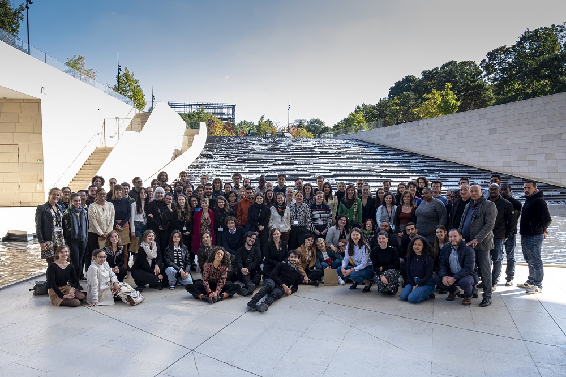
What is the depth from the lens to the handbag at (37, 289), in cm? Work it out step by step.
Opposite edges: (29, 289), (47, 289)
Real span across the view ≈ 25.4 cm
Apparent span = 47 − 29 = 18 px
Focal length ≈ 370 px
Depth = focal length × real span / apparent span = 370 × 25.4 / 18 = 522.1 cm
